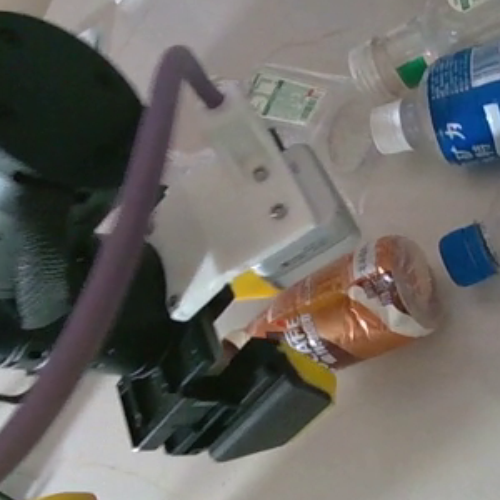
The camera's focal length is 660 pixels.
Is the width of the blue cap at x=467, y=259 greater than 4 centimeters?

no

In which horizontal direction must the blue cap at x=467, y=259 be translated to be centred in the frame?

left

